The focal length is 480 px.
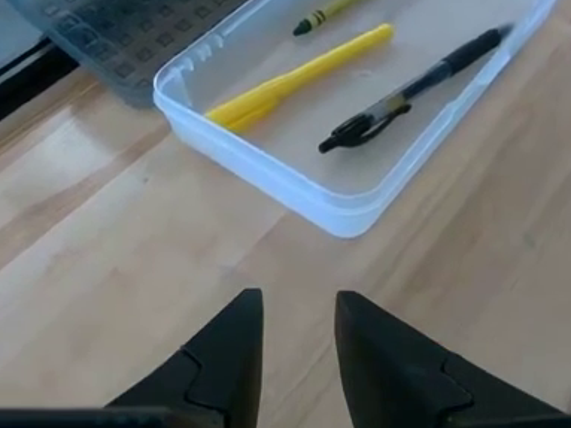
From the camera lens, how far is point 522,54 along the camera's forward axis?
0.941ft

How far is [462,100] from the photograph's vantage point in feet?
0.76

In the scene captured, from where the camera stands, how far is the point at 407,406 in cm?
6.7

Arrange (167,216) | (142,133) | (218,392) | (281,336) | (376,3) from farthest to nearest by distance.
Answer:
1. (376,3)
2. (142,133)
3. (167,216)
4. (281,336)
5. (218,392)

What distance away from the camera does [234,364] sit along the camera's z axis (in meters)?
0.07

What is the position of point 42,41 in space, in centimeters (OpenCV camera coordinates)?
(-15.3, -10.8, 29.8)

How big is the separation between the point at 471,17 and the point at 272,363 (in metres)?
0.24

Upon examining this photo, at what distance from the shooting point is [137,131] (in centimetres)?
27.5

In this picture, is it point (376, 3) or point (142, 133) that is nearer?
point (142, 133)

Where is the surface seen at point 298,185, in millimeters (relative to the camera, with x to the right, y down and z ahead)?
(5, -12, 208)

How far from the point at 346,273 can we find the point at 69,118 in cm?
19.2

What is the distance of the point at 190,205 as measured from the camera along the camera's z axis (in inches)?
9.57

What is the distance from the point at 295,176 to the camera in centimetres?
20.2

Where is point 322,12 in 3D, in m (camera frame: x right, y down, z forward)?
(0.023, -0.125, 0.306)

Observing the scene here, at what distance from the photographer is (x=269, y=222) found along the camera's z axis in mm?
234

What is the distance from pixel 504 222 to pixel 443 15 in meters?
0.15

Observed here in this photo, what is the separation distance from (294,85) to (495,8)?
138mm

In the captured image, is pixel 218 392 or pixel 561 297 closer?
pixel 218 392

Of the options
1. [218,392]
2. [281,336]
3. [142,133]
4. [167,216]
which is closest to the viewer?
[218,392]

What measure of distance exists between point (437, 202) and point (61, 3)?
0.26 m

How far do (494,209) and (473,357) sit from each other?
73 millimetres

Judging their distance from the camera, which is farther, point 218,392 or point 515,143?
point 515,143

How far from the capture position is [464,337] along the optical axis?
196 mm
